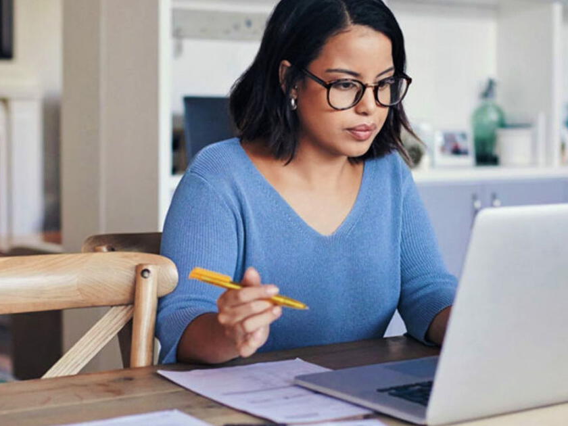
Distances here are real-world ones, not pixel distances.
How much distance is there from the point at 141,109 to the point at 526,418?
6.85 ft

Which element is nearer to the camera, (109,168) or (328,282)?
(328,282)

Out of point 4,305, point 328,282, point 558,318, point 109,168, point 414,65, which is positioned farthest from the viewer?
point 414,65

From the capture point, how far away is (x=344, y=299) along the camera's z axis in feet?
5.62

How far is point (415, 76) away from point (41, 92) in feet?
10.1

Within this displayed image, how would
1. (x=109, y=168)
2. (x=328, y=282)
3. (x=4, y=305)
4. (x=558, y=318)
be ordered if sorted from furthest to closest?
(x=109, y=168) → (x=328, y=282) → (x=4, y=305) → (x=558, y=318)

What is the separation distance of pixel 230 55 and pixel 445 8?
952 mm

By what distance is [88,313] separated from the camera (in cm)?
323

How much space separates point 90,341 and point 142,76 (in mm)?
1688

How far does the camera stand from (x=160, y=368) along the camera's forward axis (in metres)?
1.33

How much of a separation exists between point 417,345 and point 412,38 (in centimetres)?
267

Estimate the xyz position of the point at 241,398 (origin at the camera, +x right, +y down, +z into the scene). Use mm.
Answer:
(-48, 206, 1162)

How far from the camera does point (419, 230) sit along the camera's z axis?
182 centimetres

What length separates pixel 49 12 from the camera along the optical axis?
20.9 feet

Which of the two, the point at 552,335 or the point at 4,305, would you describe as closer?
the point at 552,335

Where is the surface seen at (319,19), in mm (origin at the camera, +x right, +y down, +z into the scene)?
(57, -310, 1679)

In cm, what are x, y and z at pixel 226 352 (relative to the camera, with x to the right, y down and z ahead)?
(-7, 17, 131)

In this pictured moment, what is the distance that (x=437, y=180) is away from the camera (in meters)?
3.58

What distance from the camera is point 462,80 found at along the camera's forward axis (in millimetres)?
4169

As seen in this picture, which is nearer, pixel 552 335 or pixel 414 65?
pixel 552 335

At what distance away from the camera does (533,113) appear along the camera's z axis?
399cm

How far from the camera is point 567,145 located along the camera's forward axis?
4.14 metres

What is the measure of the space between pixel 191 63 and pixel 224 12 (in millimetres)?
224
